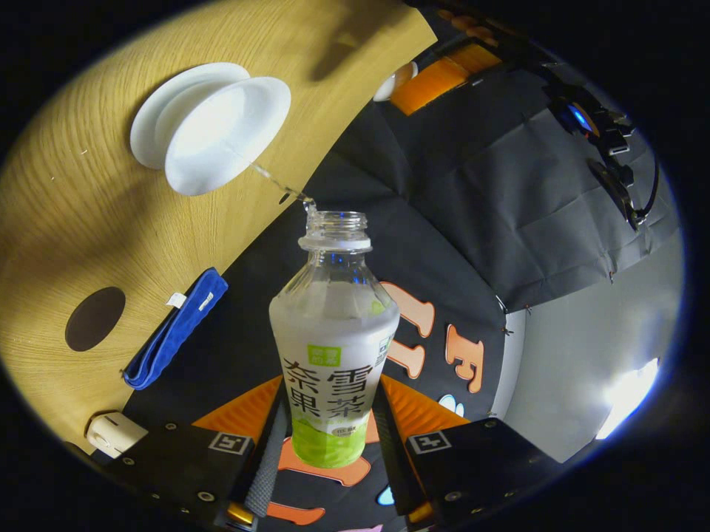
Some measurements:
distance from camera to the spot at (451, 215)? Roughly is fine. Approximately 89 cm.
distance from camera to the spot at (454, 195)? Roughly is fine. Approximately 82 cm.
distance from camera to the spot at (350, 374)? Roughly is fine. Approximately 9 cm.
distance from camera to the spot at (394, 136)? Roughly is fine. Approximately 70 cm.
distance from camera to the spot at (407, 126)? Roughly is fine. Approximately 69 cm.
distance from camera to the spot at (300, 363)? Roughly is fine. Approximately 9 cm.
